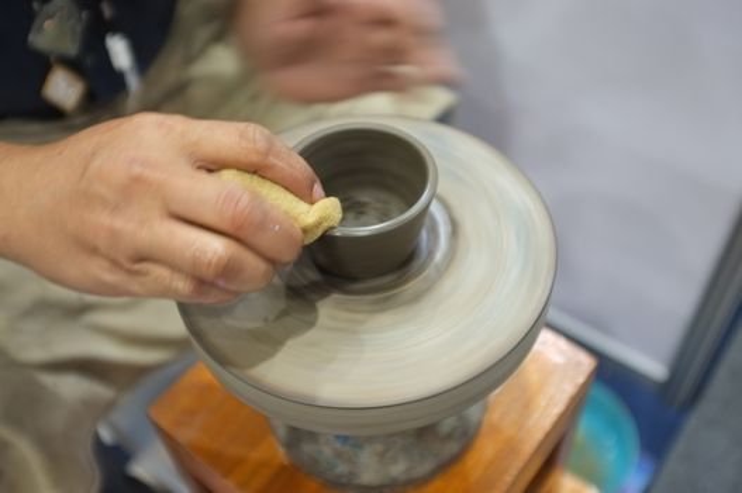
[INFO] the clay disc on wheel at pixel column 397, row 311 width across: 22.0 centimetres
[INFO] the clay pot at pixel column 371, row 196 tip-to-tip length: 10.1 centimetres
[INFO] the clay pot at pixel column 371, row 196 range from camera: 77.9 centimetres
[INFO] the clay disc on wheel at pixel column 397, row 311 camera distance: 70.3 centimetres
